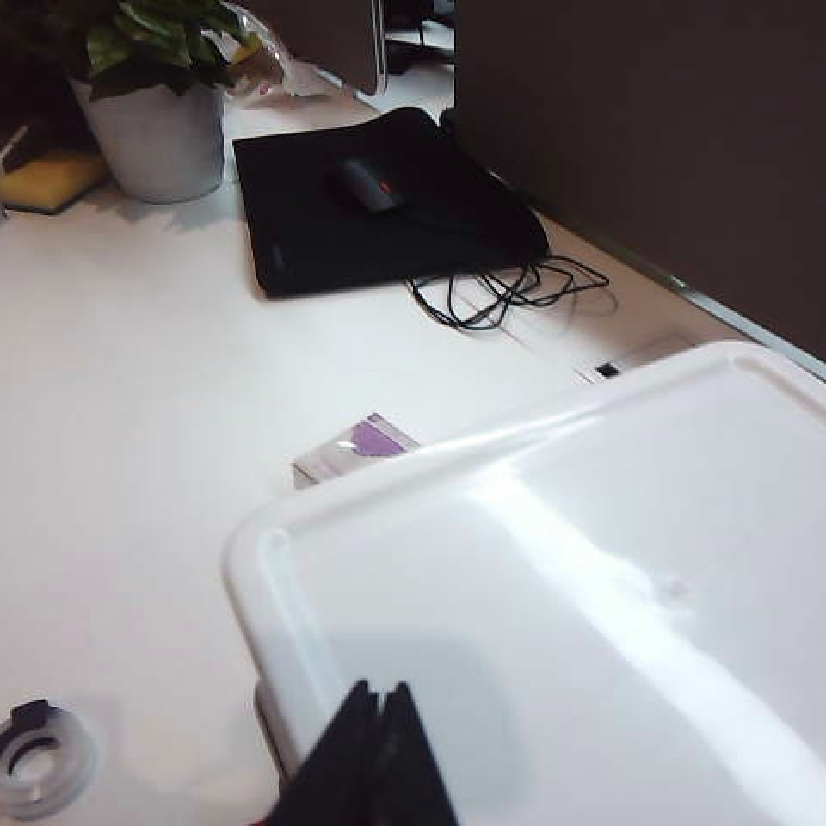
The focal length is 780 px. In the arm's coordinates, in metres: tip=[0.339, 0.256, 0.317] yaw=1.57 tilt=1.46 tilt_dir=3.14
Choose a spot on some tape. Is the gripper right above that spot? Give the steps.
Tape: at (33, 761)
Where the gripper would land: below the image
Error right in the image ≈ -0.193 m
Error up in the image ≈ 0.144 m
Image right, in the arm's axes = (cos(yaw), sin(yaw)) = (cos(1.57), sin(1.57)) = (0.001, 1.000)
Image up, in the arm's axes = (-sin(yaw), cos(yaw)) = (-1.000, 0.001)
Move = error right * image right + error up * image up = -0.193 * (0.001, 1.000) + 0.144 * (-1.000, 0.001) = (-0.144, -0.193) m
Target = tip + move = (0.339, 0.256) + (-0.144, -0.193) = (0.195, 0.063) m
Length of the move = sqrt((-0.144)^2 + (-0.193)^2) = 0.241 m
Lined up (within 0.02 m)? 0.241 >= 0.02, so no
